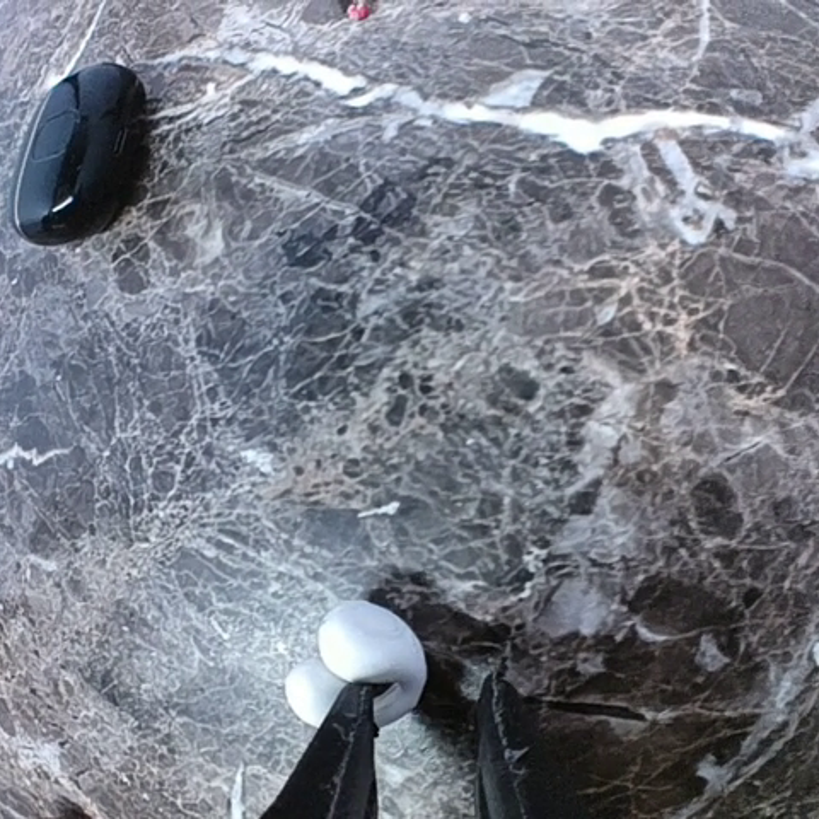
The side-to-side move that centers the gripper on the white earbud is 1.0 cm left.
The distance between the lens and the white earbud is 9.1 cm.
